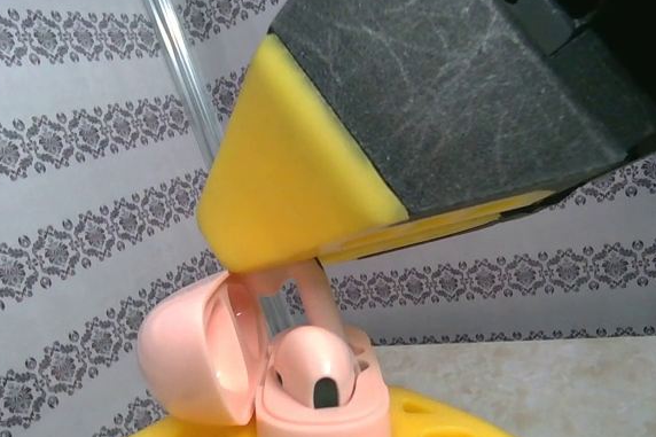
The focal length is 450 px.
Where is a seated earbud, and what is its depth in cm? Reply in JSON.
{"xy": [315, 367], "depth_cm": 6.5}
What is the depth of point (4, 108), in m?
0.55
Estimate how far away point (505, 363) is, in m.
0.62
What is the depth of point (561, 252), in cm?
65.2
